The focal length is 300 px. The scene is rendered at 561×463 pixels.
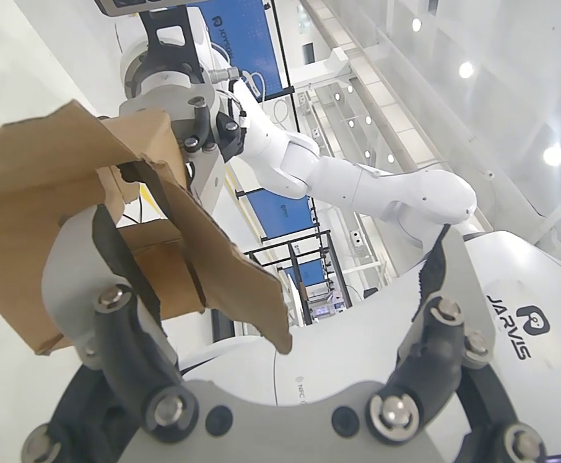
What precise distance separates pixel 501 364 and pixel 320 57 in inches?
286.86

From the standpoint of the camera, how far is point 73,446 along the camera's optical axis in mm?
60

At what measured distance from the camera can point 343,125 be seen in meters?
6.431

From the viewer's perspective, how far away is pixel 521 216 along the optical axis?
420.5cm

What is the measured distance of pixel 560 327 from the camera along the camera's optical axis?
306 millimetres

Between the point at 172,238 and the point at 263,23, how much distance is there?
3.050 m

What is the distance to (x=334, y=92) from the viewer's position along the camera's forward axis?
6475mm

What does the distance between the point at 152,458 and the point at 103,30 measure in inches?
98.48

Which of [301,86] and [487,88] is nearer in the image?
[487,88]

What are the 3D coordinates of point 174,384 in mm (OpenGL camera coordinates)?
(-24, -34, -68)

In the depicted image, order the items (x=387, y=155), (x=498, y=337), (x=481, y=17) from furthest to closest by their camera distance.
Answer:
(x=387, y=155)
(x=481, y=17)
(x=498, y=337)

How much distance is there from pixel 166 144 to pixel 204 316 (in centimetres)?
228.8

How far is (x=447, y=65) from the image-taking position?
4514mm

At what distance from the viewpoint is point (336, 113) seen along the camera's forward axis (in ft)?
21.232

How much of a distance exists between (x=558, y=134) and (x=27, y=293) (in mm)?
4977

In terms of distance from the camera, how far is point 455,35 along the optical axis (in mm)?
4121

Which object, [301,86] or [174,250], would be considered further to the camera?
[301,86]

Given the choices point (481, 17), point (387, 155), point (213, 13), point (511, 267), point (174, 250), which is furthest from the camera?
point (387, 155)

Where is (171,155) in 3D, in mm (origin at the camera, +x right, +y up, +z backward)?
(-53, 37, -143)

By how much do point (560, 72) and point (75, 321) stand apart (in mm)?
4829

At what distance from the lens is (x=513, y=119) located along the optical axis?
12.587 feet

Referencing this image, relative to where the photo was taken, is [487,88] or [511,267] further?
[487,88]

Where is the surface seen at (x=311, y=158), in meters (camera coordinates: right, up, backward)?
(0.052, 0.123, -0.492)
